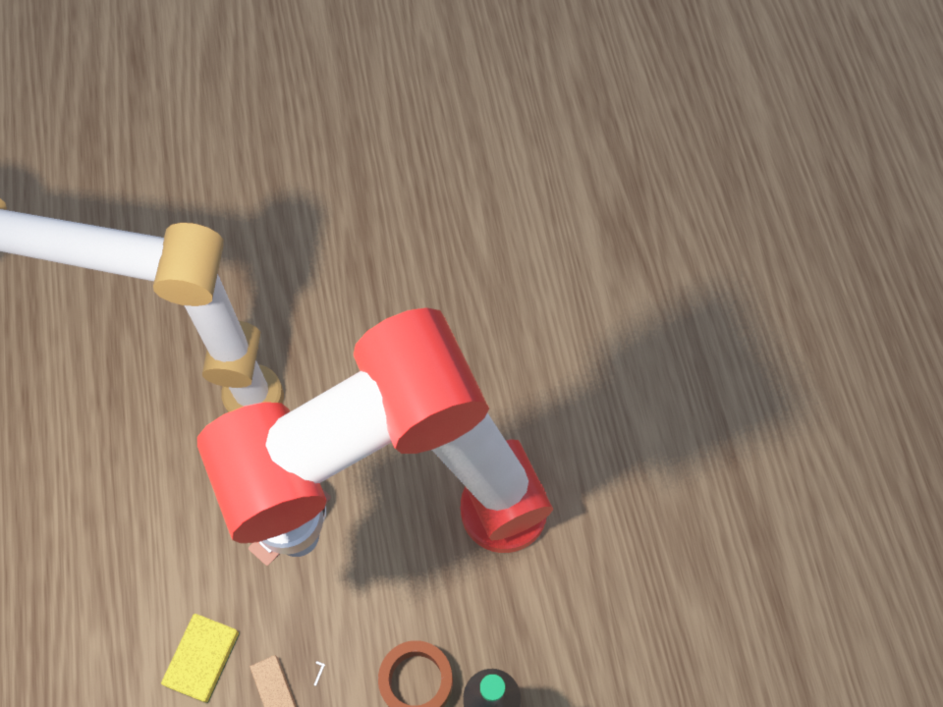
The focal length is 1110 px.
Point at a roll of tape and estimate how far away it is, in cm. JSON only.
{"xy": [409, 652], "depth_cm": 161.6}
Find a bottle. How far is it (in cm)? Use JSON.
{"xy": [491, 689], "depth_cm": 134.6}
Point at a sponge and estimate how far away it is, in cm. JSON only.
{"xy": [200, 658], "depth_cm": 163.2}
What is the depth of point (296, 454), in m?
1.122
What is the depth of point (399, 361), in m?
1.094
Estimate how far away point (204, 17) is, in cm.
214.6
